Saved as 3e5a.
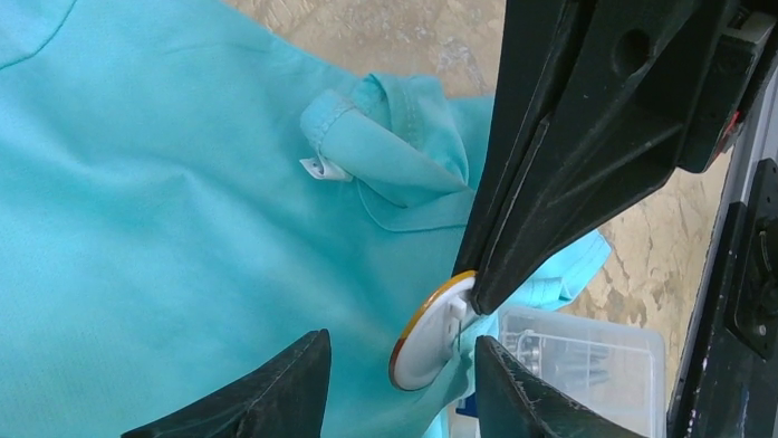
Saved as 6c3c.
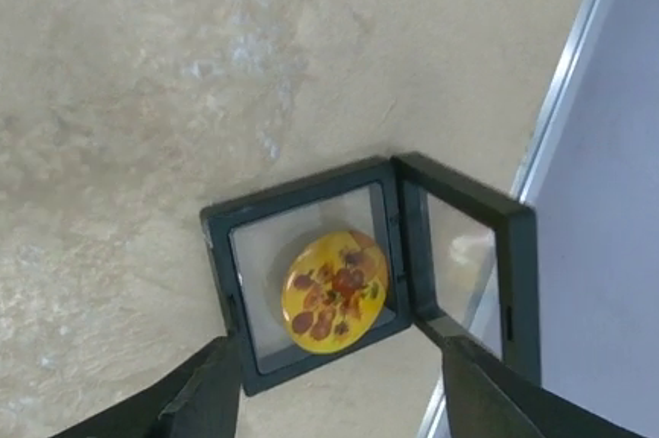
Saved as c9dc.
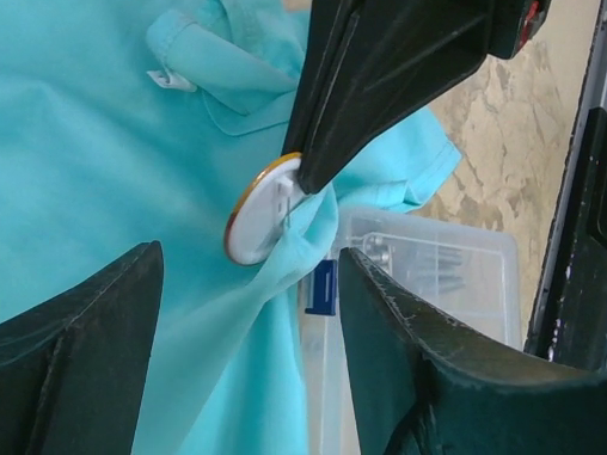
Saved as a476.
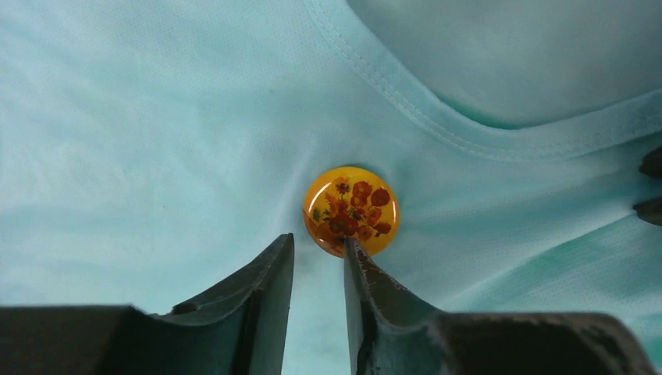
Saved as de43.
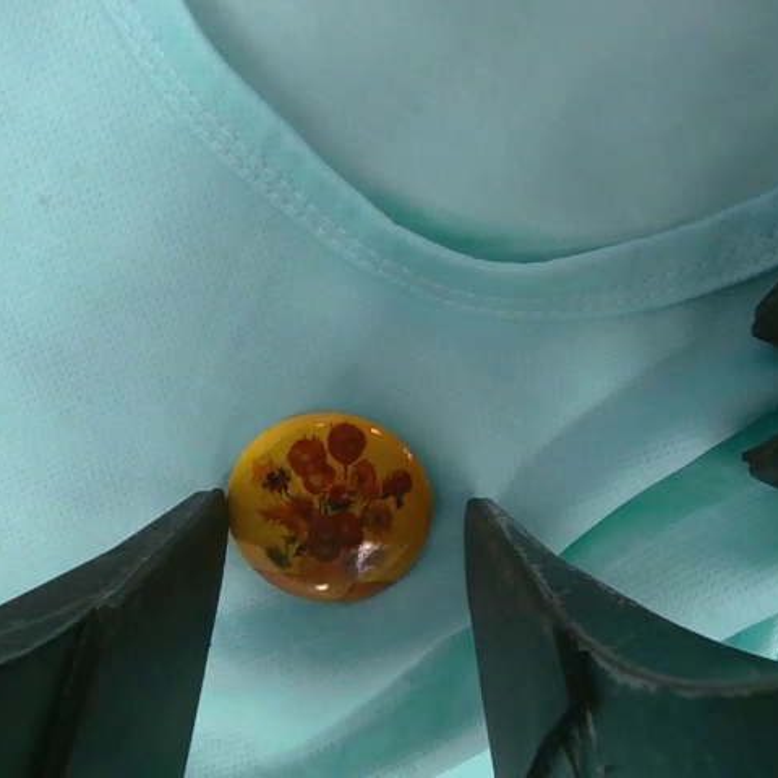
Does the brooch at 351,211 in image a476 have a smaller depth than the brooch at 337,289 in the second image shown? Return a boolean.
True

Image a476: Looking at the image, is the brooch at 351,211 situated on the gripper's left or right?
Right.

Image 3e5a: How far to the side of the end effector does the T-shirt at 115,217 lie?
11.2 cm to the left.

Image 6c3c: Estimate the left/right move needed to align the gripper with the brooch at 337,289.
0.2 cm to the left.

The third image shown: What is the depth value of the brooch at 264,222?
Roughly 16.9 cm.

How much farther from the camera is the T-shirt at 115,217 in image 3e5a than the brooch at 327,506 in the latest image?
3.8 cm.

